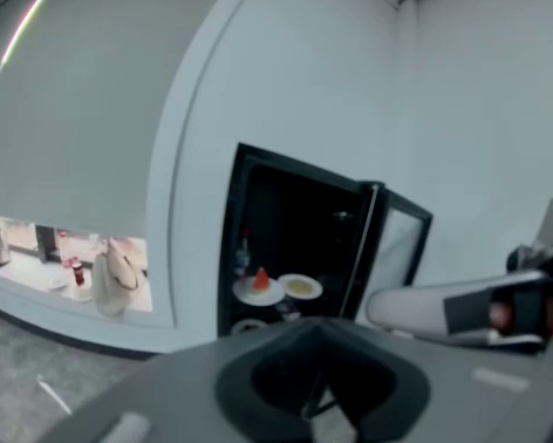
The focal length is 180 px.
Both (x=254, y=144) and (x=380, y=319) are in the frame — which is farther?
(x=254, y=144)

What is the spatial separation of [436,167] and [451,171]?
0.241 feet

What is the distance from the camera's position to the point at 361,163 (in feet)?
2.667

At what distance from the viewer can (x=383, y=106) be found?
0.781m

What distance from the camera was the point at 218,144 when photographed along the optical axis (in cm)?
67.3

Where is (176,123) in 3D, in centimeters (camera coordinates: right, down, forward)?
(-39.3, -36.9, 61.4)

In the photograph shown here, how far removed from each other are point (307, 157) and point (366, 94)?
20.21 inches

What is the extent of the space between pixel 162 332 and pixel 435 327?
1.062 meters

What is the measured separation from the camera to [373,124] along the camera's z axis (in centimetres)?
78.9

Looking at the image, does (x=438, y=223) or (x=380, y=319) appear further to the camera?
(x=438, y=223)

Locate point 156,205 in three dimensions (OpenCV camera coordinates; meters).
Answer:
(-0.467, -0.064, 0.649)

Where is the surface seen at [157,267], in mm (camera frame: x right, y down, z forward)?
(-502, 183, 684)

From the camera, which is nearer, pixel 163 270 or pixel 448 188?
pixel 448 188

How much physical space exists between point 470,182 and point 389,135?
508 mm

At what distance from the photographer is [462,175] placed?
448 millimetres

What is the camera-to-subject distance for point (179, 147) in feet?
2.107

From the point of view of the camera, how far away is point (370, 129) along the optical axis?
790 mm

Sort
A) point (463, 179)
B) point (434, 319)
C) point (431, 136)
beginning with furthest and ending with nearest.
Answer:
1. point (431, 136)
2. point (463, 179)
3. point (434, 319)

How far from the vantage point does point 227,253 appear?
0.370m

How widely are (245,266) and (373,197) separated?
1.639ft

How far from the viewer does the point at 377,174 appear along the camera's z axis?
2.767ft

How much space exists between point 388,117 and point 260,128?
0.728 meters

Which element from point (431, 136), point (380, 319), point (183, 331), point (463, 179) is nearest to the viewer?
point (380, 319)
